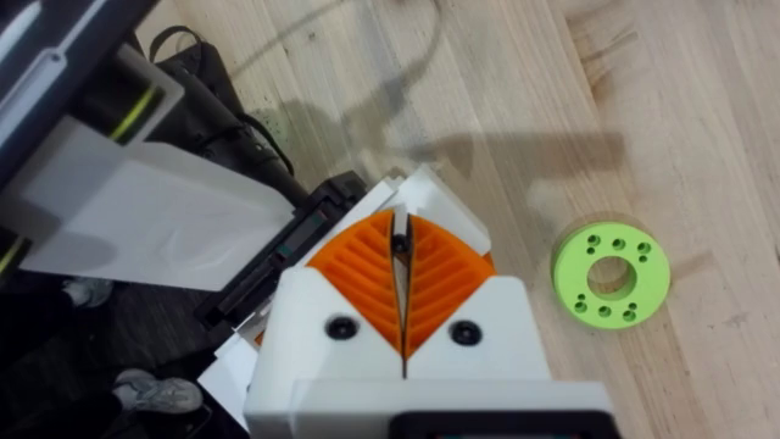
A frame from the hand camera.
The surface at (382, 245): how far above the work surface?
27.6 cm
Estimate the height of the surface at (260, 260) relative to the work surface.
19.6 cm
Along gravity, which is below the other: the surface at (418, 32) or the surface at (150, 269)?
The surface at (418, 32)
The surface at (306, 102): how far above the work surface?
0.0 cm
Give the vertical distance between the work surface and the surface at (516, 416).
32.8 cm
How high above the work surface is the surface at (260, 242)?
19.8 cm
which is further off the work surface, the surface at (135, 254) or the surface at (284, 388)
The surface at (284, 388)
